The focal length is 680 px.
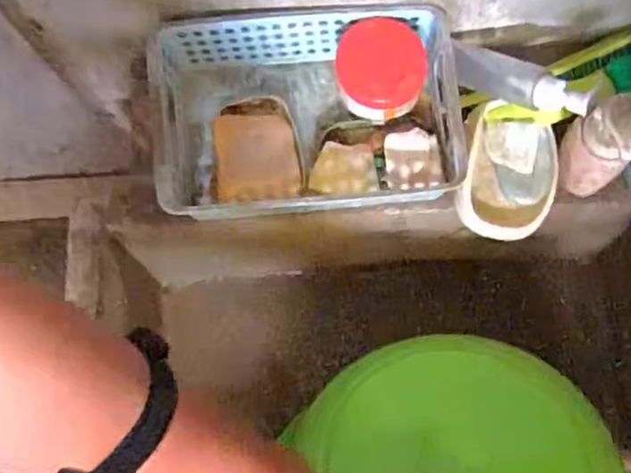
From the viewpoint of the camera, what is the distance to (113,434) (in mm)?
333

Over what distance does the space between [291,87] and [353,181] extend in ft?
0.403

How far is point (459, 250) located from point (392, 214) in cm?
15.3

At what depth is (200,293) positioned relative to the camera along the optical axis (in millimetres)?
825

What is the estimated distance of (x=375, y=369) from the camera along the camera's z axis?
1.998ft

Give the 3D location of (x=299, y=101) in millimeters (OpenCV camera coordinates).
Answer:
(-14, -132, 675)

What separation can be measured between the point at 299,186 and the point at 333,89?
0.351 feet

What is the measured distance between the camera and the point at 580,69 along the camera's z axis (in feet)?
2.085

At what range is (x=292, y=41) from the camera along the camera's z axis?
64.7 centimetres

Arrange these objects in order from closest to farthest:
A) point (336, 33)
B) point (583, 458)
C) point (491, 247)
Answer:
point (583, 458)
point (336, 33)
point (491, 247)

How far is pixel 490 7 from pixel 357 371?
0.357 meters

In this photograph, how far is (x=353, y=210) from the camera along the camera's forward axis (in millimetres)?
653

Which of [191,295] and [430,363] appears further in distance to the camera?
[191,295]

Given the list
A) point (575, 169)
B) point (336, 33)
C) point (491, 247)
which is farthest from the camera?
point (491, 247)

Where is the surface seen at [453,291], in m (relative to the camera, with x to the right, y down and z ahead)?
(0.165, 0.065, 0.795)

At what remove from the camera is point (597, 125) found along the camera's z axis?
0.536 metres

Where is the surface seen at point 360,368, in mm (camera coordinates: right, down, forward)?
(41, 121, 613)

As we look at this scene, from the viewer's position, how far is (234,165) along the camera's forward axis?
2.071 feet

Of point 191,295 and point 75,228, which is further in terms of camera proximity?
point 191,295

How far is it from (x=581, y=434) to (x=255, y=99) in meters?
0.425

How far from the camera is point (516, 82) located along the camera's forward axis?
0.599 meters

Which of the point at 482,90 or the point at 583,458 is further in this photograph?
the point at 482,90

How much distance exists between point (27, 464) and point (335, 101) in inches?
17.21
